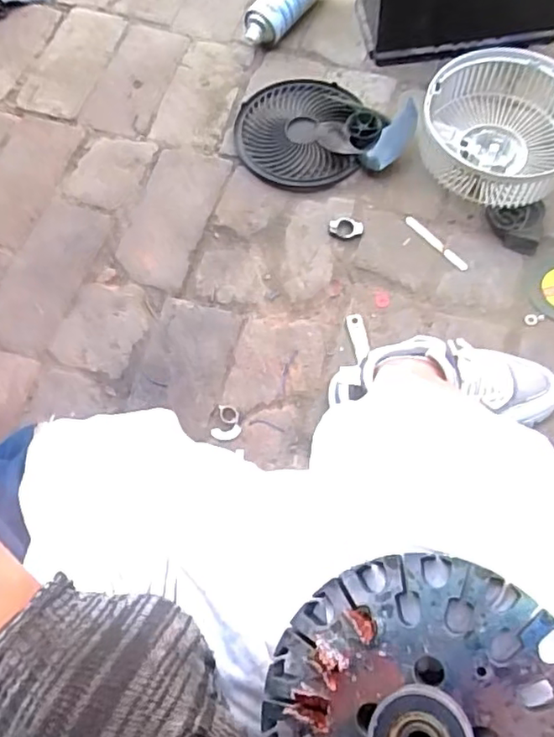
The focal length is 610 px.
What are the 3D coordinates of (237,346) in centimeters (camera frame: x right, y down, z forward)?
(-5.2, -2.9, 81.4)

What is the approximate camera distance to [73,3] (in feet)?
3.577

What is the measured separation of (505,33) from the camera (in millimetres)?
915

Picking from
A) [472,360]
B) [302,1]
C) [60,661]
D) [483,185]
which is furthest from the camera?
[302,1]

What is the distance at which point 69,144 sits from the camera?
0.970m

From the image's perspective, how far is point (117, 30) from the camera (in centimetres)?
104.6

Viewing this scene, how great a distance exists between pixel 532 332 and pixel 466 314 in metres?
0.086

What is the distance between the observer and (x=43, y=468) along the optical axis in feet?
1.304

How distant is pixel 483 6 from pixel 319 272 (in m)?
0.456

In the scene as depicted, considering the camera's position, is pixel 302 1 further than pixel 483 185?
Yes

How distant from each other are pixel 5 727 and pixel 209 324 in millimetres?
635

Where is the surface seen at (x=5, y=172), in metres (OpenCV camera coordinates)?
(-0.424, -0.307, 0.963)

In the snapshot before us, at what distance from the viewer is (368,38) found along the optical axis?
97.0cm

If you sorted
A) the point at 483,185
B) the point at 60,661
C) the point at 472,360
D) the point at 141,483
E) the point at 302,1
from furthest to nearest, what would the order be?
1. the point at 302,1
2. the point at 483,185
3. the point at 472,360
4. the point at 141,483
5. the point at 60,661

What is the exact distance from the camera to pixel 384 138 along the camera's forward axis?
0.894 meters

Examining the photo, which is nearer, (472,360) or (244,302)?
(472,360)

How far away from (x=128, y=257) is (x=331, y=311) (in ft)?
0.984

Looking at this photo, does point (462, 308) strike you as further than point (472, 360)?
Yes

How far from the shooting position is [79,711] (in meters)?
0.218

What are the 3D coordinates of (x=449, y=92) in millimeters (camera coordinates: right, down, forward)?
(245, -393, 869)

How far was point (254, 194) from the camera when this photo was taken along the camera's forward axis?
2.949ft

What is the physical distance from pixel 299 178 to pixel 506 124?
310 millimetres

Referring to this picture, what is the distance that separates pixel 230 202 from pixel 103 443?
1.887 feet
